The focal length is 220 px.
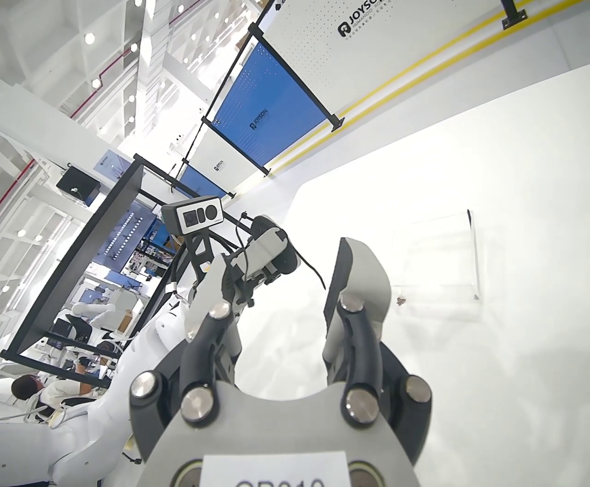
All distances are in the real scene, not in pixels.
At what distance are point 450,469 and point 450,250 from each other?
0.743ft

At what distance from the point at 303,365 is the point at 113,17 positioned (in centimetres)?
531.9

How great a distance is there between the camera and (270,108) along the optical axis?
8.839 ft

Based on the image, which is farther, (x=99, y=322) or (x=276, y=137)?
(x=276, y=137)

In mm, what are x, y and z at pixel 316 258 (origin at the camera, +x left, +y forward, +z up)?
(-70, 494, -32)

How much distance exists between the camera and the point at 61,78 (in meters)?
3.095

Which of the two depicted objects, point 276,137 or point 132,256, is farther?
point 276,137

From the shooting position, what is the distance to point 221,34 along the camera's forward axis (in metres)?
4.395

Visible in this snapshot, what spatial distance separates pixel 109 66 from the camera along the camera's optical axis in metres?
3.745

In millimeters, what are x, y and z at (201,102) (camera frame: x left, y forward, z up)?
(1775, 4668, 3048)

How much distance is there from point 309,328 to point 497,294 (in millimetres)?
275

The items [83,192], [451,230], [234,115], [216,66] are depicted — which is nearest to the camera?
[451,230]

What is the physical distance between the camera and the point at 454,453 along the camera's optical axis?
185mm

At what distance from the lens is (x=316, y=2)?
5.208ft

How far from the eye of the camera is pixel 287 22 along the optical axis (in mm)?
1773

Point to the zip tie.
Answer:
(309, 264)

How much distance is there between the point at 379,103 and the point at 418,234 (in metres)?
2.349

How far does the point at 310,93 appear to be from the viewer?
231.7cm
